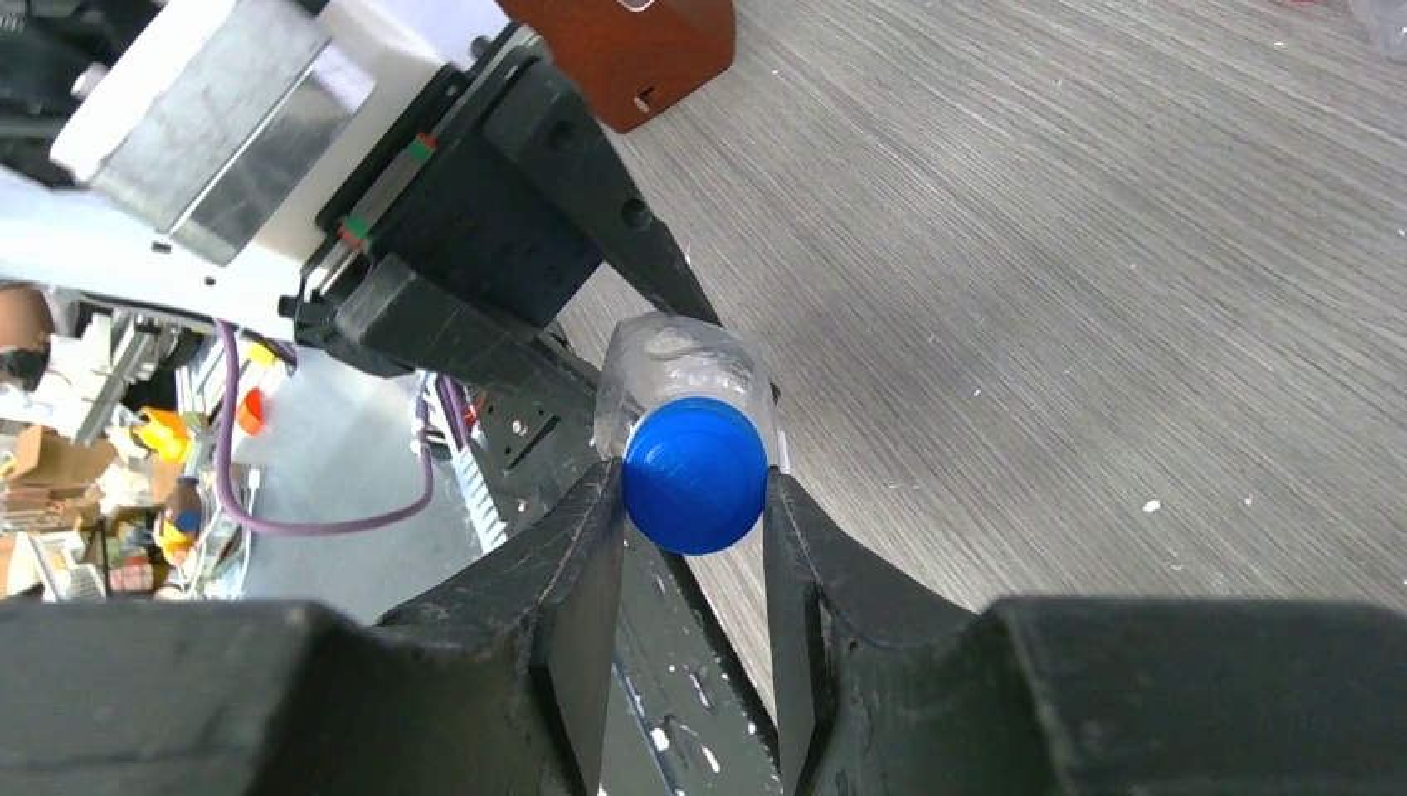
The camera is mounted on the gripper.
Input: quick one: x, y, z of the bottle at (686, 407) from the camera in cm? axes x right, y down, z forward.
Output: -0.4, 0.1, 14.4
